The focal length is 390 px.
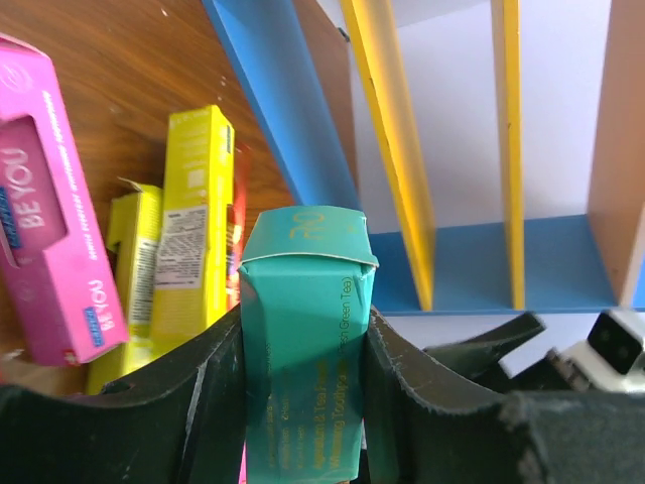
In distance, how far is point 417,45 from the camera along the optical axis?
0.811 metres

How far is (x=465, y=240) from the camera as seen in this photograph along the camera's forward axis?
0.705m

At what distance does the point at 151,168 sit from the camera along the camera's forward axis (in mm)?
303

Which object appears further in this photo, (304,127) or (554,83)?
(554,83)

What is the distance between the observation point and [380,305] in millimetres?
654

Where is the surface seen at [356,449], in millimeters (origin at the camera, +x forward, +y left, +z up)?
(135, -9, -70)

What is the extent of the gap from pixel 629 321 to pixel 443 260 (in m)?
0.378

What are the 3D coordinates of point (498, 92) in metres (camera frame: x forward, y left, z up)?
(0.478, -0.208, 0.188)

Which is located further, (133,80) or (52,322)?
(133,80)

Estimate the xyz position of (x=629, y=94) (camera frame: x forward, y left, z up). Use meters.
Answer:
(0.431, -0.333, 0.167)

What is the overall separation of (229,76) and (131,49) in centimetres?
12.7

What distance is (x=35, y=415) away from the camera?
37 millimetres

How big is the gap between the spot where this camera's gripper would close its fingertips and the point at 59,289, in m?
0.136

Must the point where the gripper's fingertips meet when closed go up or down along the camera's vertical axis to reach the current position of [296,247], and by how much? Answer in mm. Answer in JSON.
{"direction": "up", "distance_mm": 24}

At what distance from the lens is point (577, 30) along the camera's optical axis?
70.2 centimetres

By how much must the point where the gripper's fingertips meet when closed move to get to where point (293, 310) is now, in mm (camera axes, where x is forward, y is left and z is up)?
(-38, 2, 6)

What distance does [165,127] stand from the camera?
320 mm

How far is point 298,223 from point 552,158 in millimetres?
759

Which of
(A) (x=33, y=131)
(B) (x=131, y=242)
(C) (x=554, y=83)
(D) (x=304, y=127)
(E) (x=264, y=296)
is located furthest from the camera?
(C) (x=554, y=83)

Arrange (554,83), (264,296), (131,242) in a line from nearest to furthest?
(264,296), (131,242), (554,83)

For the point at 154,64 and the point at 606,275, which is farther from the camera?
the point at 606,275

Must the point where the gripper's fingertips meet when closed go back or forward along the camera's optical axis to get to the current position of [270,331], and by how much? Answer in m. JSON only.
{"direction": "back", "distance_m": 0.036}

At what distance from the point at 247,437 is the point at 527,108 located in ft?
2.643

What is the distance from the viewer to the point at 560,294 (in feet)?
1.854

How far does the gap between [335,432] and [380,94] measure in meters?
0.365

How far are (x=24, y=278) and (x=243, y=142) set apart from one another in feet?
0.871

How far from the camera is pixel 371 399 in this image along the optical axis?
0.324 ft
